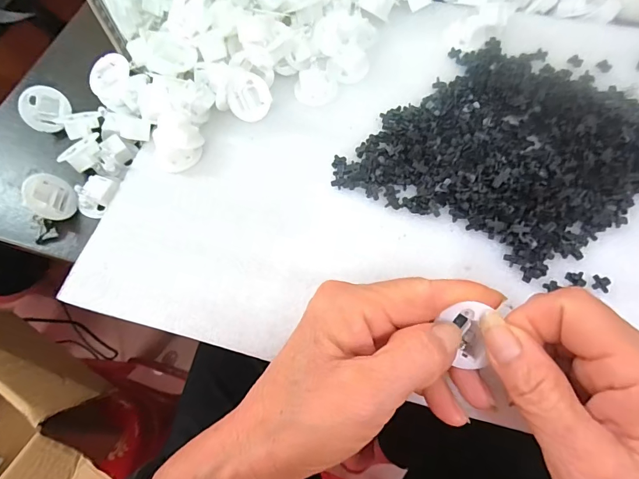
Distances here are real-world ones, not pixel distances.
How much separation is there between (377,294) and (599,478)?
9.9cm

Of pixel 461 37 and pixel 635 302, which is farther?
pixel 461 37

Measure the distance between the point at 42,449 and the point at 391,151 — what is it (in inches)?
16.25

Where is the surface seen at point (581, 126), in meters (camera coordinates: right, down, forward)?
(0.172, -0.074, 0.259)

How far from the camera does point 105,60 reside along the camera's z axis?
0.286m

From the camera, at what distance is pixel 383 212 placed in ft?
0.831

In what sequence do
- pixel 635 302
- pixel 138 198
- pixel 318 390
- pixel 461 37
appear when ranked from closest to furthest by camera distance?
1. pixel 318 390
2. pixel 635 302
3. pixel 138 198
4. pixel 461 37

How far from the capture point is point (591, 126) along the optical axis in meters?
0.258

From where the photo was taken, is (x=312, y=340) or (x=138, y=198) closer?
(x=312, y=340)

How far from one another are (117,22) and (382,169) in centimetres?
21.2

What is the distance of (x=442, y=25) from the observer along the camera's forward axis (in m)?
0.320

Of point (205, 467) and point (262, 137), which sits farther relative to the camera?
point (262, 137)

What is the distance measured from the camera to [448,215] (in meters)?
0.249

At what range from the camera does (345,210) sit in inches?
10.06

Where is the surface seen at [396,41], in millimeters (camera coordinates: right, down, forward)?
(62, -160, 319)

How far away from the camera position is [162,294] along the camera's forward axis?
241 millimetres

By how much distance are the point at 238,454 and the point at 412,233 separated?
0.508 ft

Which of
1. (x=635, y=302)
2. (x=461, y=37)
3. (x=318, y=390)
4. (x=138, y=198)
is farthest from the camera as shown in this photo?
(x=461, y=37)

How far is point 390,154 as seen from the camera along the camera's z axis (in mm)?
268

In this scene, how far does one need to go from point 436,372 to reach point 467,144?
6.51 inches

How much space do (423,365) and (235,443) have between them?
3.33 inches

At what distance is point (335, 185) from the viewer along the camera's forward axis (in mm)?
263

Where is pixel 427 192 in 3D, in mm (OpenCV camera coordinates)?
(69, -30, 254)
